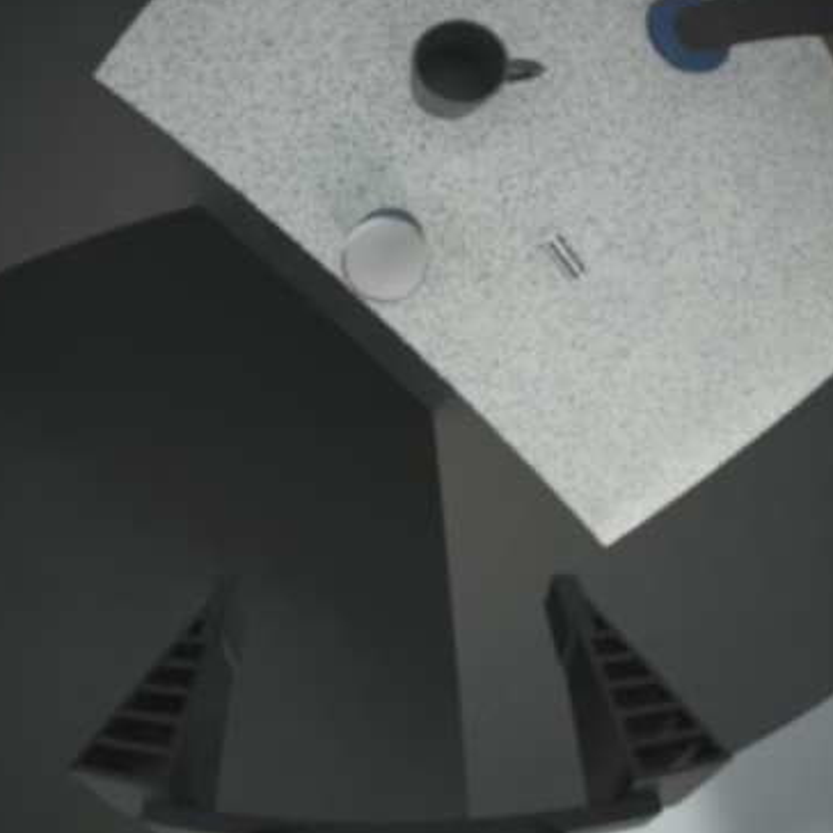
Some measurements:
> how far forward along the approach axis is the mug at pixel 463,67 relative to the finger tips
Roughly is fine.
Roughly 39 centimetres ahead of the tips.
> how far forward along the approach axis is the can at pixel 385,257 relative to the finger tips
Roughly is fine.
Roughly 27 centimetres ahead of the tips.
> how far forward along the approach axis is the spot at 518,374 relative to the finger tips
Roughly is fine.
Roughly 39 centimetres ahead of the tips.
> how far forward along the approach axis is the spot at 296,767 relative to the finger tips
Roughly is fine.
Roughly 8 centimetres ahead of the tips.
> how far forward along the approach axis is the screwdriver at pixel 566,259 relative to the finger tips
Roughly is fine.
Roughly 37 centimetres ahead of the tips.
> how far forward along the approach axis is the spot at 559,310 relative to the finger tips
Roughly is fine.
Roughly 39 centimetres ahead of the tips.
